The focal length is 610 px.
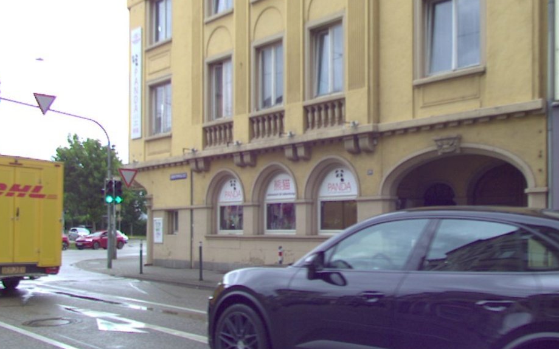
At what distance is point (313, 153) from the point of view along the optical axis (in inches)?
642

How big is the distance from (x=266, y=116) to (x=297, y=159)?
1.73 meters

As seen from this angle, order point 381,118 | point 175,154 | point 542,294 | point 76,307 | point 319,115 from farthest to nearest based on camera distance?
1. point 175,154
2. point 319,115
3. point 381,118
4. point 76,307
5. point 542,294

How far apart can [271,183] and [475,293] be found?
46.9 ft

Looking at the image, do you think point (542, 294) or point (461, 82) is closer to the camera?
point (542, 294)

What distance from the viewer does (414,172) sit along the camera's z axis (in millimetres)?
16210

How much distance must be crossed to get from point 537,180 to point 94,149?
48.9 m

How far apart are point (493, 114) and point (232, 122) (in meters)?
8.44

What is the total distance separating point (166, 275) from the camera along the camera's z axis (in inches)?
697

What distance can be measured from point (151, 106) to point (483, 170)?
12.7 m

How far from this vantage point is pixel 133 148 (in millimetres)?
23273

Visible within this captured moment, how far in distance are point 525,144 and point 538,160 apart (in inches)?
15.7

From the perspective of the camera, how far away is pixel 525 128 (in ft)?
39.7

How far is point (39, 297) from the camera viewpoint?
12.1m

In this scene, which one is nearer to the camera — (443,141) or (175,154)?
(443,141)

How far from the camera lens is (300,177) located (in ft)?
54.5

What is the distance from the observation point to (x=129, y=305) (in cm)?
1089

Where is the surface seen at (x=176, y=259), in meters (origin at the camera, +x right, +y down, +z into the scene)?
(-3.60, 2.87, 21.03)

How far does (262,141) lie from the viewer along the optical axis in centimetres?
1737

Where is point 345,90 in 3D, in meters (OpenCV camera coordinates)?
(1.64, -2.01, 15.23)

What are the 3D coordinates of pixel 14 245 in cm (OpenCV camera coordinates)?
(-534, 140, 1222)

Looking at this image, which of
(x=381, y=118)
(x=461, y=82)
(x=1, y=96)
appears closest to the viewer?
(x=461, y=82)

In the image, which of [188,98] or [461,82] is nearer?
[461,82]
